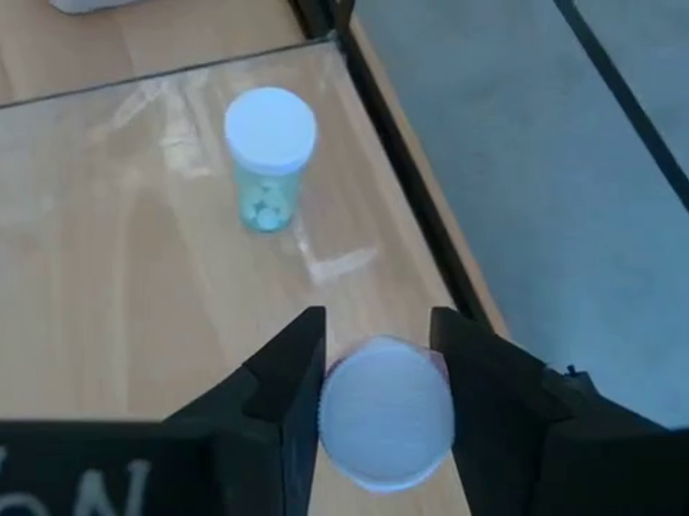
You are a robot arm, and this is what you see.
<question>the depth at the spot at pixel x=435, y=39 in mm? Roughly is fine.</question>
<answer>around 1390 millimeters</answer>
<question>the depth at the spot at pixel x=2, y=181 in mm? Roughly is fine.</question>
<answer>around 175 millimeters</answer>
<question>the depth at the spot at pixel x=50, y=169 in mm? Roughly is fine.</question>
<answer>around 180 millimeters</answer>
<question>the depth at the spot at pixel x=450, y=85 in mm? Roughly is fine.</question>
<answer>around 1344 millimeters</answer>
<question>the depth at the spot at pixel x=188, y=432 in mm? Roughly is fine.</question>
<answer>around 35 millimeters</answer>
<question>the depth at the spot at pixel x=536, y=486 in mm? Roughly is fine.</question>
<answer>around 63 millimeters</answer>
